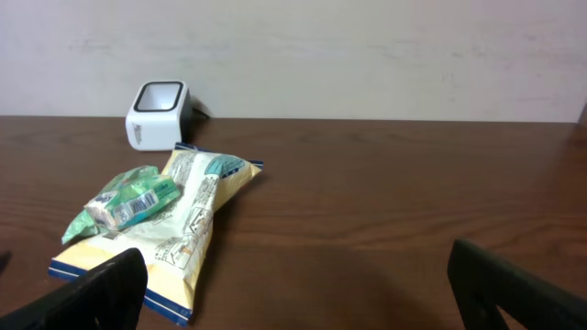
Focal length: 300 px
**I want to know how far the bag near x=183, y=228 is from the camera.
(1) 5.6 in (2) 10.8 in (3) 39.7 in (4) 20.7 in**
2

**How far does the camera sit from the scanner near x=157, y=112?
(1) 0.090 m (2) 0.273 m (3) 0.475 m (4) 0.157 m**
3

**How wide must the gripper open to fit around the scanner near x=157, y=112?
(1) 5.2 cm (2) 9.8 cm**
2

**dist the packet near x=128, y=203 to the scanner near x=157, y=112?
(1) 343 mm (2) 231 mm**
2

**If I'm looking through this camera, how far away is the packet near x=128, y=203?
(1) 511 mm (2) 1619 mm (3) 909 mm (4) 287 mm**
4

